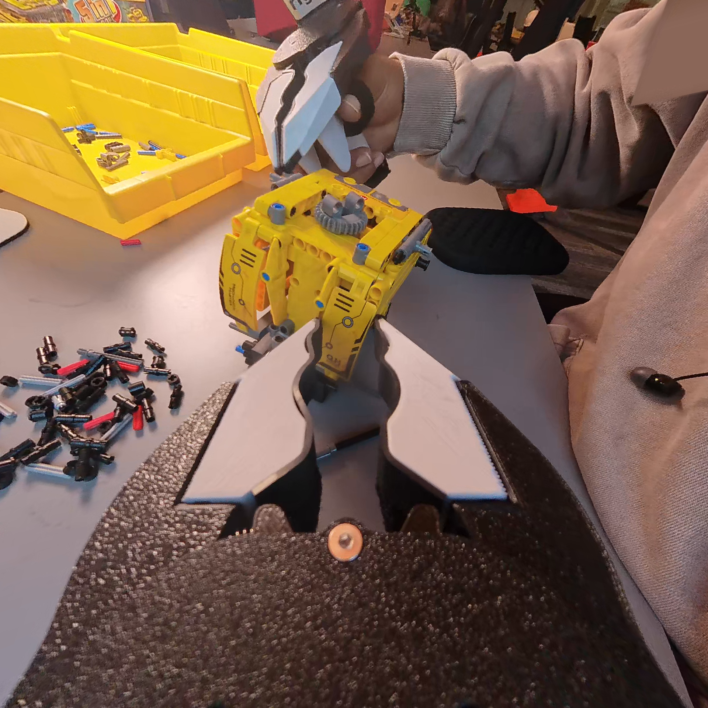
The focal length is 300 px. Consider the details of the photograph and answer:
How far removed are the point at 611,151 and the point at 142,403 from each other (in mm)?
482

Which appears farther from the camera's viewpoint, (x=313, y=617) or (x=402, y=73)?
(x=402, y=73)

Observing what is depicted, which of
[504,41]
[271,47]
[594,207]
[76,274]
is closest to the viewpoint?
[76,274]

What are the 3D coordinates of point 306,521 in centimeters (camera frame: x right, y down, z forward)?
(-2.6, 9.2, 16.2)

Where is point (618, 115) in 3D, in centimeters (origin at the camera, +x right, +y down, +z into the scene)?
(25.4, -22.9, 28.5)

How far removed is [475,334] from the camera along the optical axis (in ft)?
0.911

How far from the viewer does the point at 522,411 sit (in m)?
0.230

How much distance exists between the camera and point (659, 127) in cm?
27.6

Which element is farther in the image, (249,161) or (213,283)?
(249,161)

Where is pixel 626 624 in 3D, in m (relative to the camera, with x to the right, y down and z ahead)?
(0.043, 0.042, 0.046)

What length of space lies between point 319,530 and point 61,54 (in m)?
0.641

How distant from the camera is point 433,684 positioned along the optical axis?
0.038m

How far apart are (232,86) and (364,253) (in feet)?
1.151

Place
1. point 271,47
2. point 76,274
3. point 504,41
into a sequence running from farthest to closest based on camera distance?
point 504,41, point 271,47, point 76,274

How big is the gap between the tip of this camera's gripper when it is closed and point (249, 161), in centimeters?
34.6

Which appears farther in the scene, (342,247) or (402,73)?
(402,73)

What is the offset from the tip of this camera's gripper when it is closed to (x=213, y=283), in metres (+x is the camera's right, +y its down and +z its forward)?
(-0.129, -0.051, 0.120)

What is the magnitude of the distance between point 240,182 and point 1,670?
0.456 m

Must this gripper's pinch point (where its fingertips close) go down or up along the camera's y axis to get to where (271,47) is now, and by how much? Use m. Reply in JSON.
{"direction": "up", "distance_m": 0.756}

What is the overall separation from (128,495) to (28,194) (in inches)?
16.00

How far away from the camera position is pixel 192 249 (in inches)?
11.72

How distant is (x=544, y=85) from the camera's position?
29.7cm

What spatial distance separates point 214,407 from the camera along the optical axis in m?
0.085

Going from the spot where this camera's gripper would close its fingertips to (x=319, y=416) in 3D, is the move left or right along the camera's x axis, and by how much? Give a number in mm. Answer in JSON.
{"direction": "left", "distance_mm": 24}

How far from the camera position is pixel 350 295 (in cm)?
14.5

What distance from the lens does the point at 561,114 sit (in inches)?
11.87

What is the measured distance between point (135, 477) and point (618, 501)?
24.6 centimetres
